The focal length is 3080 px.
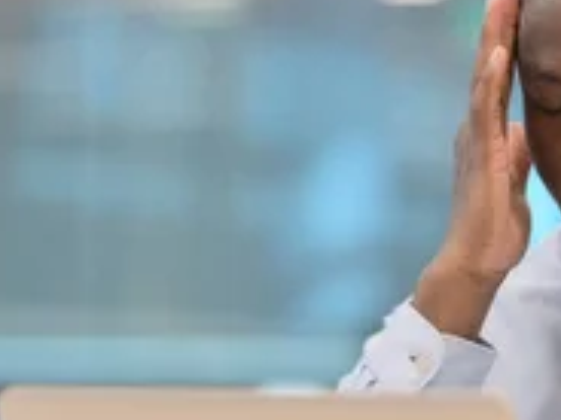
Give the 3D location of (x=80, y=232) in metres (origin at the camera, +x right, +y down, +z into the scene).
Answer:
(-0.54, 0.06, 8.31)

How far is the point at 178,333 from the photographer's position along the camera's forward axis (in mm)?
8321

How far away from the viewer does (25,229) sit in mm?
8334

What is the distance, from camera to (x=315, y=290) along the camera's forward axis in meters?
8.40

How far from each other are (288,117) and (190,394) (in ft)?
21.9

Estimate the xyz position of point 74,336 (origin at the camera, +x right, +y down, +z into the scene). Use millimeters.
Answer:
(-555, 341, 8315)

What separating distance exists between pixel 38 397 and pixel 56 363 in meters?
6.54

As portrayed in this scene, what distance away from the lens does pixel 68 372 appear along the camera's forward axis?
832cm

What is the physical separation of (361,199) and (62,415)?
668cm

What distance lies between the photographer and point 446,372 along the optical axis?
7.61ft

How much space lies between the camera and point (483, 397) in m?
1.64

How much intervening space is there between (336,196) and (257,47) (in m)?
0.46

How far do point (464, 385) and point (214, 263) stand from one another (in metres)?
6.01

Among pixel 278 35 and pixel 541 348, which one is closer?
pixel 541 348

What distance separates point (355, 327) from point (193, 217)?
0.54m

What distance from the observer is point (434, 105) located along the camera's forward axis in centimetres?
845

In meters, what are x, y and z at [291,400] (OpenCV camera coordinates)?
(0.01, 0.11, 1.72)

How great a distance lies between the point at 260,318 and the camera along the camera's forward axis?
8.36m

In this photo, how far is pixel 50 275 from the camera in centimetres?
830
